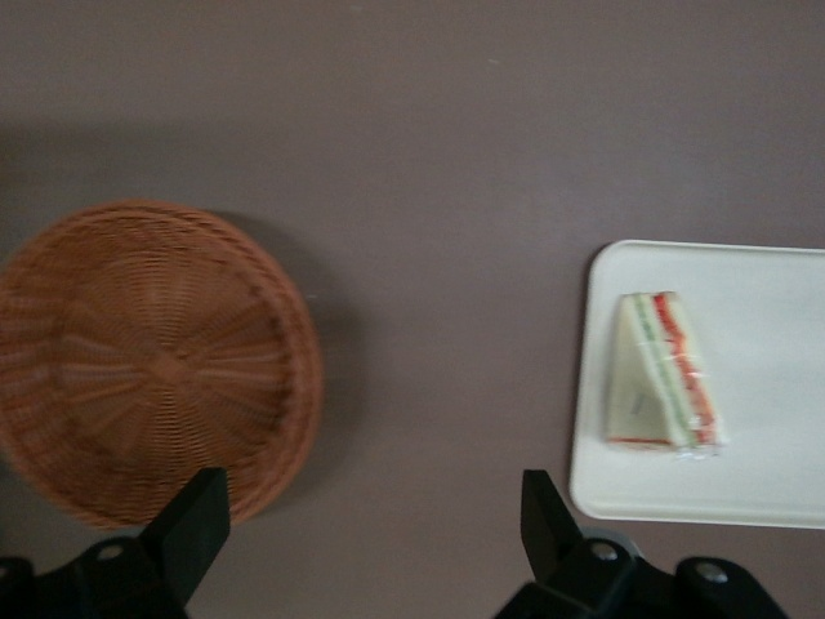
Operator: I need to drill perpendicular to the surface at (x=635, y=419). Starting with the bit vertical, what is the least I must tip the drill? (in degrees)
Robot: ~0°
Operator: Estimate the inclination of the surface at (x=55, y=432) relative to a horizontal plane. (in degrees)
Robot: ~53°
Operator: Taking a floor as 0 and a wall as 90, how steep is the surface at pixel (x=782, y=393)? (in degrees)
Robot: ~1°
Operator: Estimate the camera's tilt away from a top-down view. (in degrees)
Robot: ~6°
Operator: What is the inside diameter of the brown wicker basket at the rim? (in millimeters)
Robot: ~266 millimetres
